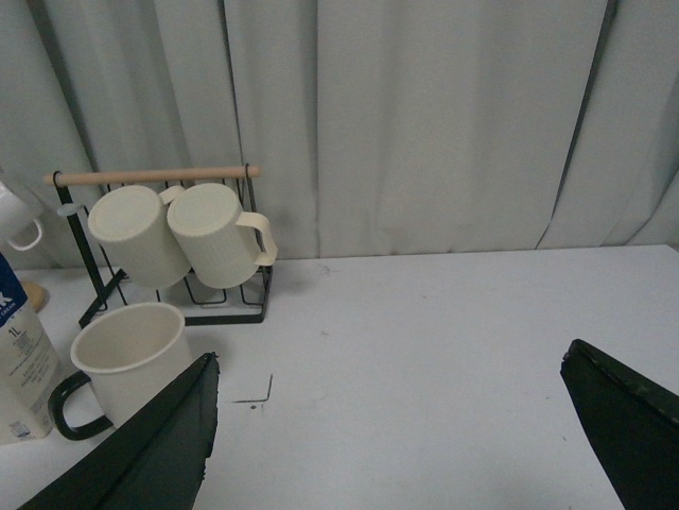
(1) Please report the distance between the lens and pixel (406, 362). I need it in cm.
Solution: approximately 46.2 cm
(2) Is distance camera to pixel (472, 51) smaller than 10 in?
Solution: no
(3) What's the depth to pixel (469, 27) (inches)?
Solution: approximately 18.5 in
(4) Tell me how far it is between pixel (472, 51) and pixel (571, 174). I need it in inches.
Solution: approximately 8.7 in
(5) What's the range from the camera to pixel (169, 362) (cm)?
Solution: approximately 36.4 cm
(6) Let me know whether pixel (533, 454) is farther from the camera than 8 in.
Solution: yes
